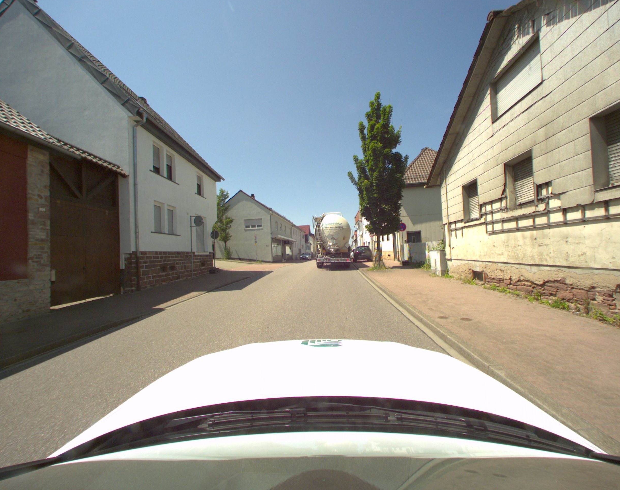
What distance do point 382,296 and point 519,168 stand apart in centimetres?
465

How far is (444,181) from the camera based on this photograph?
937 cm

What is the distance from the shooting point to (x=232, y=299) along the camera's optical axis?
8.04 meters

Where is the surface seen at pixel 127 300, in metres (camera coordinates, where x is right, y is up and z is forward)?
(-6.24, -1.87, 8.73)

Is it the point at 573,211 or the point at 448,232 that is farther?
the point at 448,232

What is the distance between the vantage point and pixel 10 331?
5.37m

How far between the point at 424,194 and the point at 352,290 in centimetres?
1544

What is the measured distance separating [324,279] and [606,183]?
908cm

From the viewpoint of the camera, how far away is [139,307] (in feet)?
25.0

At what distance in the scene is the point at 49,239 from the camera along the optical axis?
7.00 m

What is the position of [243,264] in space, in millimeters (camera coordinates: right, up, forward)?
(-7048, -2100, 26775)

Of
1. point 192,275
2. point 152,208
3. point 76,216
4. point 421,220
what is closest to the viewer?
point 76,216

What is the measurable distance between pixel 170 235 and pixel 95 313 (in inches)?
255

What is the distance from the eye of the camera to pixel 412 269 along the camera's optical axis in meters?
13.0

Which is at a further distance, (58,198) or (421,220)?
(421,220)

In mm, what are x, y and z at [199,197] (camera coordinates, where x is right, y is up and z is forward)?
(-7127, 3045, 16321)

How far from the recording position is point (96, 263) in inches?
352

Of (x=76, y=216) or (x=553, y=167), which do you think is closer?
(x=553, y=167)

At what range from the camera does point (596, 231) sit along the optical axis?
156 inches

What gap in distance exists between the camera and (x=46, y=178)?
7.01m

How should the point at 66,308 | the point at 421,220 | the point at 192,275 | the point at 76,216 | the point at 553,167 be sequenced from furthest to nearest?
the point at 421,220, the point at 192,275, the point at 76,216, the point at 66,308, the point at 553,167

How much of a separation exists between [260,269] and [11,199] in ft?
52.3

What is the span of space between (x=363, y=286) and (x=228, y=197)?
88.2 ft
